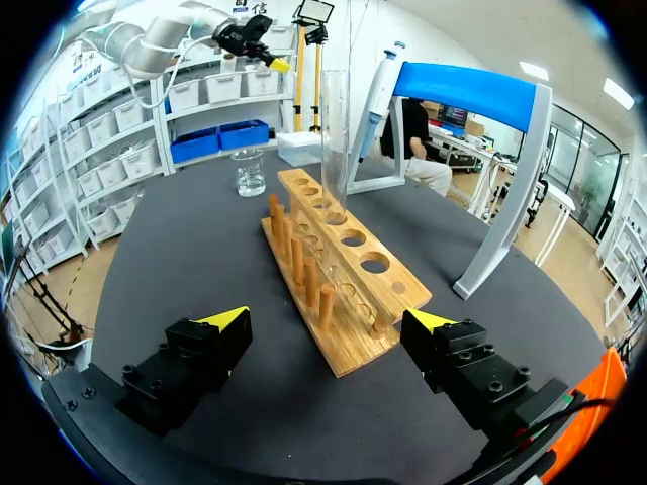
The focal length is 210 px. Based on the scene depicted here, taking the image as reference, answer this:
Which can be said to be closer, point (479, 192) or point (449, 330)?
point (449, 330)

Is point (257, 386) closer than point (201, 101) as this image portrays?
Yes

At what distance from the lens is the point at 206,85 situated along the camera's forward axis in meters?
1.128

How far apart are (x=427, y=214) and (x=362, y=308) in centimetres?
25.1

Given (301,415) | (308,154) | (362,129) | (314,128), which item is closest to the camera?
(301,415)

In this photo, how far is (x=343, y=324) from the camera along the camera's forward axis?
183 mm

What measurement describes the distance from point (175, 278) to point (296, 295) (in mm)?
172

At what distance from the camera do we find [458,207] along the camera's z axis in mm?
398

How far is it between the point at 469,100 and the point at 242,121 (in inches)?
88.41

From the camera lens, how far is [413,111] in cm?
130.0

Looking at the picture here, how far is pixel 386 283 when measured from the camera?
0.438ft

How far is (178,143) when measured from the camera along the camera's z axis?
1.286 m

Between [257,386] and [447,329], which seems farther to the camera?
[257,386]

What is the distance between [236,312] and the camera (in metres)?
0.091

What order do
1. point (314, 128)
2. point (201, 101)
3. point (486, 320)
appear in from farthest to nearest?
point (314, 128), point (201, 101), point (486, 320)

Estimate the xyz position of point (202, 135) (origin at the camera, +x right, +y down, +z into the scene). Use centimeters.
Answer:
(-119.4, -95.7, 162.3)

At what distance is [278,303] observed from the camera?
21.5 cm

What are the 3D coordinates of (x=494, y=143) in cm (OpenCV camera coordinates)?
(411.6, -226.5, 368.0)

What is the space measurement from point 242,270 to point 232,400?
0.158m

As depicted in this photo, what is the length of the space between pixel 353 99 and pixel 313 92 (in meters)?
0.574

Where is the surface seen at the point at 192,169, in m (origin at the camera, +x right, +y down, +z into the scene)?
(-0.424, -0.209, 0.550)

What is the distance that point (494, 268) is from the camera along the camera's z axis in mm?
255

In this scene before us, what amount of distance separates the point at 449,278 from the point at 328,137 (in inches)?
8.98
